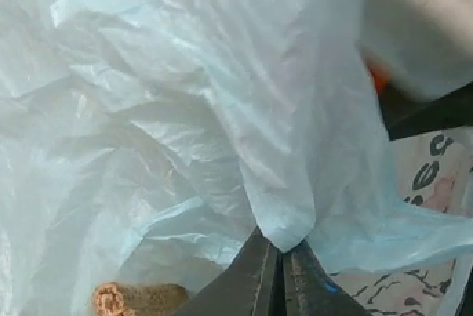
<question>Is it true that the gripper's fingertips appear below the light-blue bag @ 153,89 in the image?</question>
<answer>Yes</answer>
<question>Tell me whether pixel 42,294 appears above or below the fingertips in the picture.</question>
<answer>Below</answer>
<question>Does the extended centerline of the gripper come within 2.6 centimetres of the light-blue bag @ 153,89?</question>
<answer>No</answer>
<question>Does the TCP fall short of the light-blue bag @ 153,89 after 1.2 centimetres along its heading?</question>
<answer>Yes</answer>
